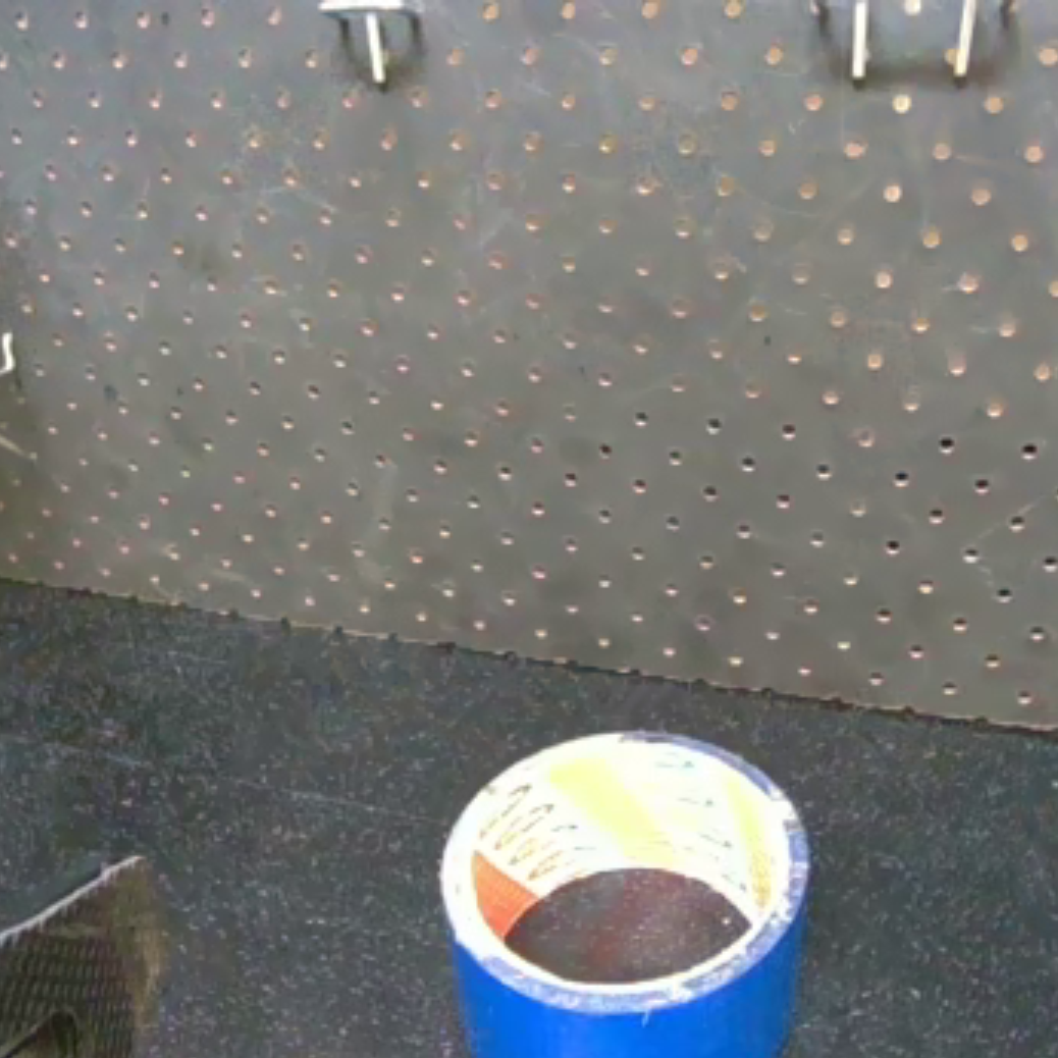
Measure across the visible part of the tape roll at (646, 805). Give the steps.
Physical span ≈ 8.2 cm
Edge pixels: (447, 917), (802, 917)
Span in pixels = 802 - 447 = 355 px
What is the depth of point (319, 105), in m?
0.34
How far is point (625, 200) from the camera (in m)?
0.32
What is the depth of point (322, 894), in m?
0.30
